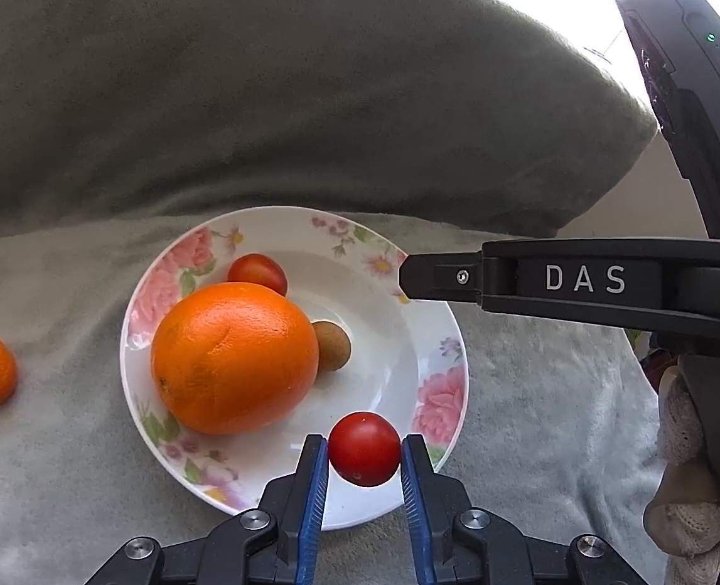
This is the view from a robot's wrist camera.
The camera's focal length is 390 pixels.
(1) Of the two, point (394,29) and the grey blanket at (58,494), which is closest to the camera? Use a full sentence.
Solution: Of the grey blanket at (58,494) and point (394,29), the one nearer the lens is the grey blanket at (58,494).
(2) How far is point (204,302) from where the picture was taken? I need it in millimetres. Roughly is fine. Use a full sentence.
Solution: Relative to the camera, point (204,302) sits at a depth of 140 millimetres.
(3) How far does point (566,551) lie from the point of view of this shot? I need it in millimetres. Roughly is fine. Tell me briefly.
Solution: The z-distance from the camera to point (566,551) is 60 millimetres.
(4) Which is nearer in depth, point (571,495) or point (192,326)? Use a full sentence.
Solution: Between point (571,495) and point (192,326), the one more in the foreground is point (192,326).
